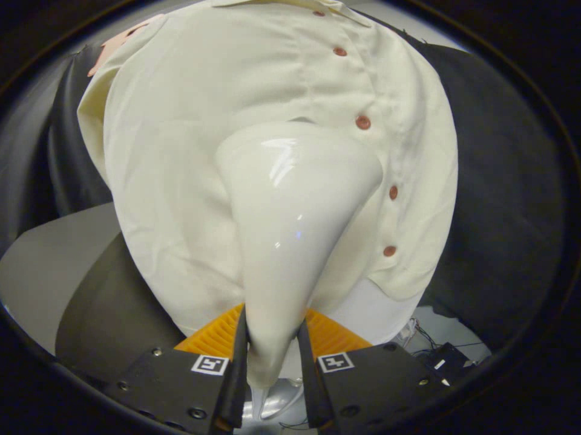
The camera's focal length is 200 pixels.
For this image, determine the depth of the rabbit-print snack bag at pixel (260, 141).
Can't see any rabbit-print snack bag.

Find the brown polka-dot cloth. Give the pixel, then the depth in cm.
No brown polka-dot cloth visible.

Give the depth of pixel (408, 319) relative to the camera.
27.2 centimeters.

